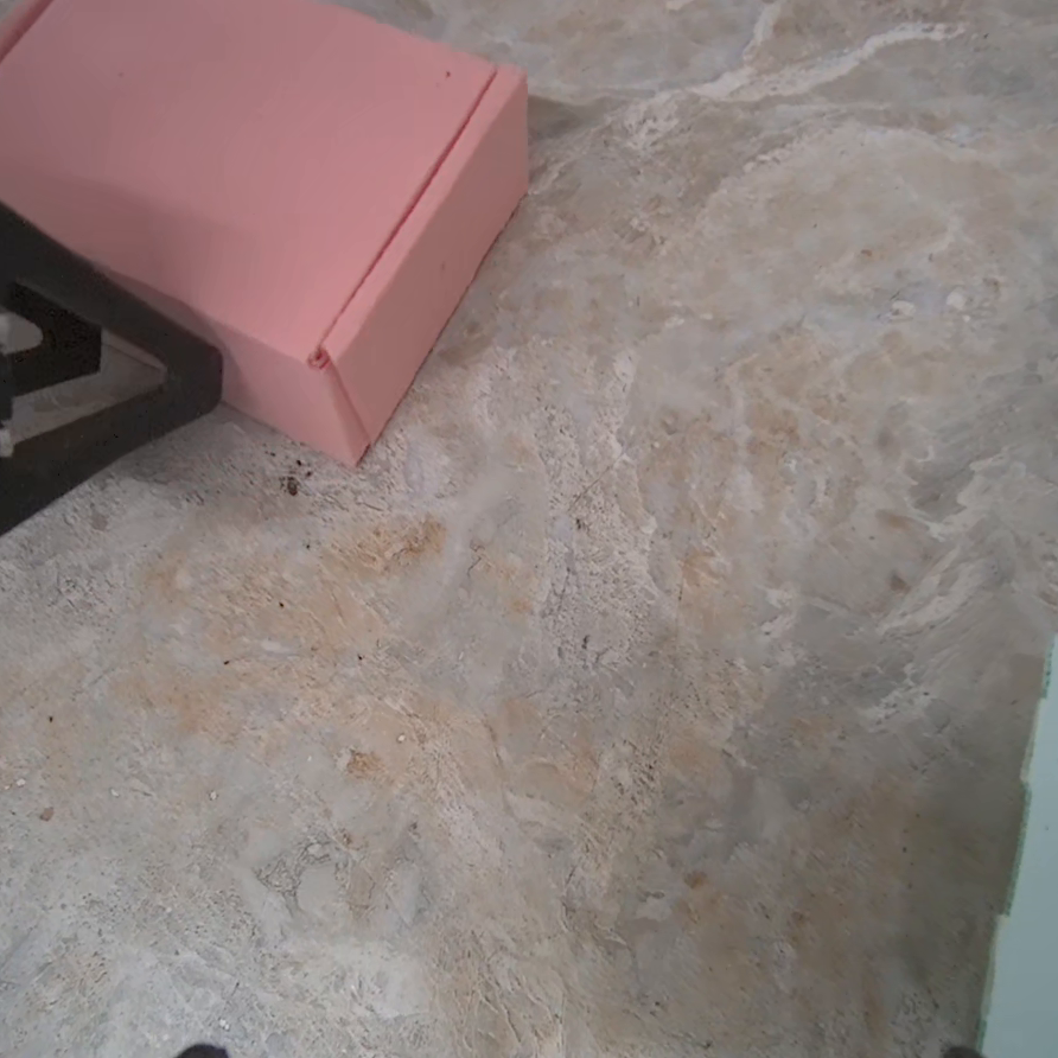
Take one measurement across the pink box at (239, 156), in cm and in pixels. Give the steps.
Physical size ≈ 15.2 cm
Opposite edges: (5, 17), (464, 291)
Size in the image = √((464 − 5)² + (291 − 17)²) = 535 px
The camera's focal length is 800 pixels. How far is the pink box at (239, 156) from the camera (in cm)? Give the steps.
Depth = focal length × physical size / size in the image = 800 × 15.2 / 535 = 22.7 cm
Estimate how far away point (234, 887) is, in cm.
21.1
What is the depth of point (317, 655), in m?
0.228
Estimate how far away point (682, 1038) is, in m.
0.194
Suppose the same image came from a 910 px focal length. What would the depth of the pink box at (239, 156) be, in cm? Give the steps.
Depth = focal length × physical size / size in the image = 910 × 15.2 / 535 = 25.9 cm
